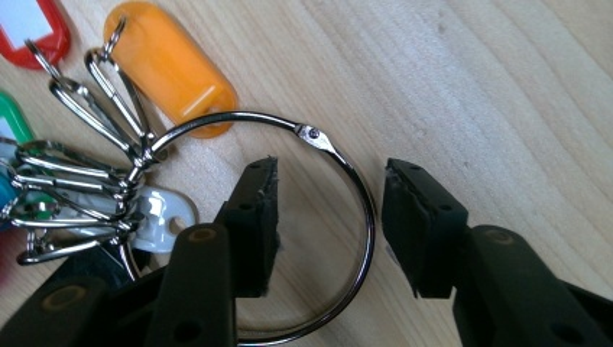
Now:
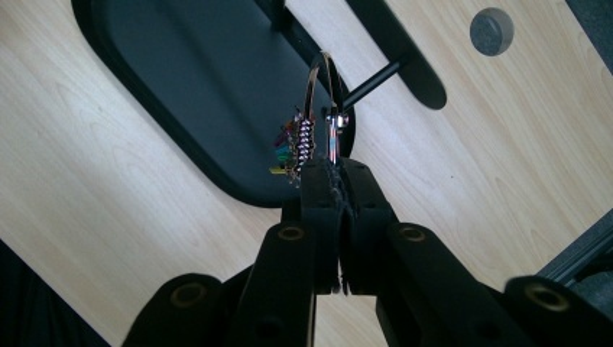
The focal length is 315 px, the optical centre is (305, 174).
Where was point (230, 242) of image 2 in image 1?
[263, 64]
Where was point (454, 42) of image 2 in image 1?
out of view
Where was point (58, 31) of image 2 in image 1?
out of view
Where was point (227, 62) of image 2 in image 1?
out of view
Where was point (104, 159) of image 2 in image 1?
out of view
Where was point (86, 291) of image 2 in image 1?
out of view
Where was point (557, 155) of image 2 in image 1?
out of view
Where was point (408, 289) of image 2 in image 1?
on the gripper
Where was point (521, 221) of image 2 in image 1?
out of view
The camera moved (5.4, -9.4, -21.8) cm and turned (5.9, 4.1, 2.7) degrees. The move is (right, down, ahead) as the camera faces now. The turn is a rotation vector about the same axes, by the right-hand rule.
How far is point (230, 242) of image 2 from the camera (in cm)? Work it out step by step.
Match in image 1: (263, 64)
Lens distortion: small
With the camera's turn undone = (263, 64) rotated by (-5.9, -4.1, -2.7) degrees = (237, 101)
Parallax in y = 101 - 242 = -141 px
Pixels from centre = 101 - 174 = -73 px
Depth = (focal length · move down - pixels from centre · move ahead) / parallax = (315 · (-9.4) - (-73) · (-21.8)) / (-141) = (-2961 - 1591.4) / (-141) = -4552.4 / (-141) = 32.3 cm
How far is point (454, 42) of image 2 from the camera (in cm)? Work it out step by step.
Match in image 1: out of view, so can't triangulate
Depth ≈ 33.2 cm
